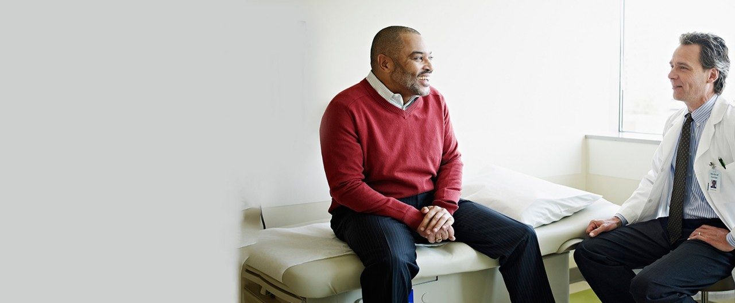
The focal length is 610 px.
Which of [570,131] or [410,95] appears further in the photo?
[570,131]

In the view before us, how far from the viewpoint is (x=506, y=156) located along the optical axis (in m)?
2.92

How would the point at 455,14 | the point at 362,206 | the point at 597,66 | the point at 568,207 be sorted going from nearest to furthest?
the point at 362,206
the point at 568,207
the point at 455,14
the point at 597,66

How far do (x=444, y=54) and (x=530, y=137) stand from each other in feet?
2.23

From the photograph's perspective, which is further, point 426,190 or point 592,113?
point 592,113

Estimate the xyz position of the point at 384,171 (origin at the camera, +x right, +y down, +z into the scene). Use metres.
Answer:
(0.05, 0.06, 1.97)

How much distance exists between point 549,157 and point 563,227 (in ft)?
3.13

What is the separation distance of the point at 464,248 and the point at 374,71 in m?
0.66

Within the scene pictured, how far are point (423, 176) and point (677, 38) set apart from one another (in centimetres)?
167

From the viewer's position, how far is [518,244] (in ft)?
6.31

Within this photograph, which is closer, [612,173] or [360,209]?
[360,209]

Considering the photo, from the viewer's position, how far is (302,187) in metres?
2.28

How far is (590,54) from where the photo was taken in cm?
313

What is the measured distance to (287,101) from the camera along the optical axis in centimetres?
27

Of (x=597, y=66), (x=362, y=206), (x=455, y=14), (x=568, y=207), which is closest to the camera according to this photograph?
(x=362, y=206)

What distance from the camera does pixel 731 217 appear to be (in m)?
1.83

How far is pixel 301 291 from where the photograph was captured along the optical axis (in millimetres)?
1653

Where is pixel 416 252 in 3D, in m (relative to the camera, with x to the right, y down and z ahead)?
(0.15, 0.30, 1.84)

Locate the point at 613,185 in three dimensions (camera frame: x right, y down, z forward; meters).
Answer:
(1.22, 0.17, 3.02)

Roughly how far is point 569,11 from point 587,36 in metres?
0.17

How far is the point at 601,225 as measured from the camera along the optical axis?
2.15 meters

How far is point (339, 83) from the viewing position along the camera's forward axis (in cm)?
238

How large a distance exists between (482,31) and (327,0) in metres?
0.81
